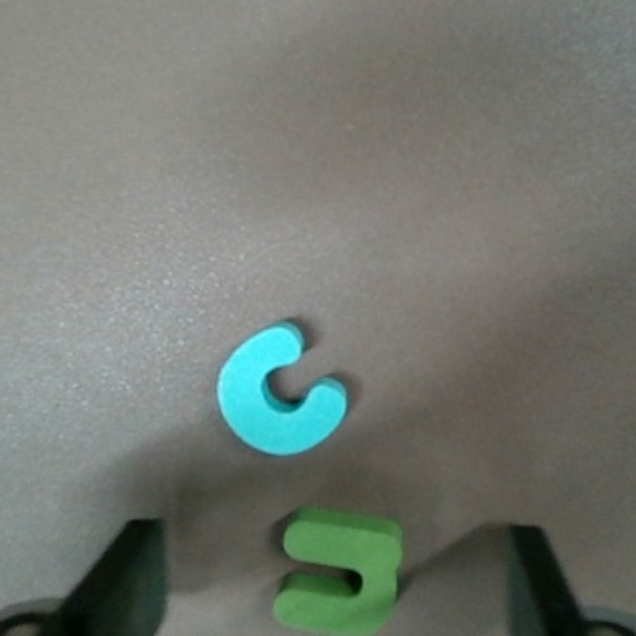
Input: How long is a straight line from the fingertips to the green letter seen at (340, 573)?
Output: 8 mm
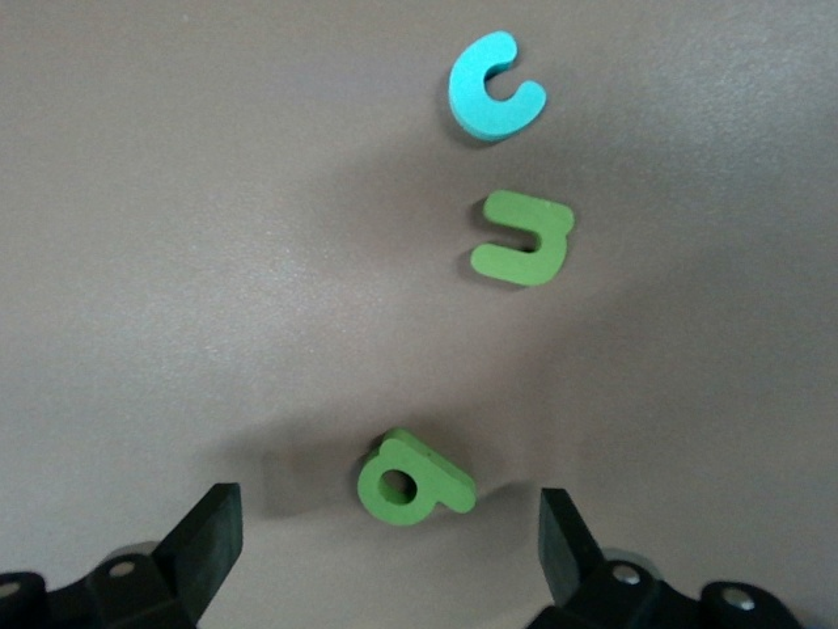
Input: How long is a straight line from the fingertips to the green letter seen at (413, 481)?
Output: 17 mm
